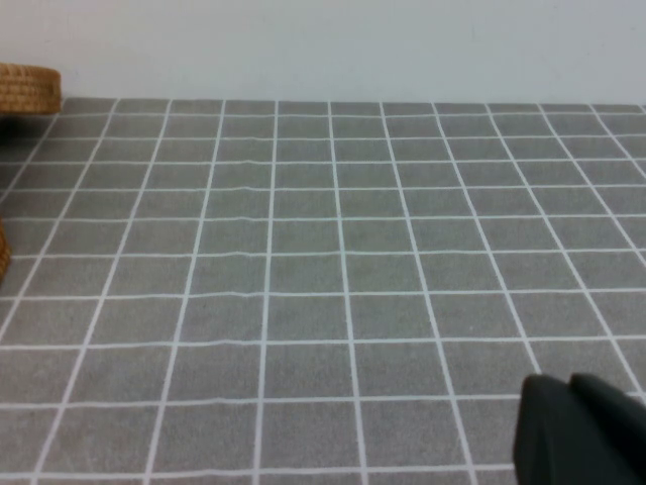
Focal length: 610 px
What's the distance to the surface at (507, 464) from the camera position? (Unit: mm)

The surface at (507, 464) sits about 288 millimetres away.

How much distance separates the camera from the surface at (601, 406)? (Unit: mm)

The surface at (601, 406) sits about 100 millimetres away.

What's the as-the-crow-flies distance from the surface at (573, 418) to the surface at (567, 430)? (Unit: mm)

Roughly 4 millimetres.

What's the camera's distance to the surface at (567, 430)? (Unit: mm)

Depth: 93 millimetres.

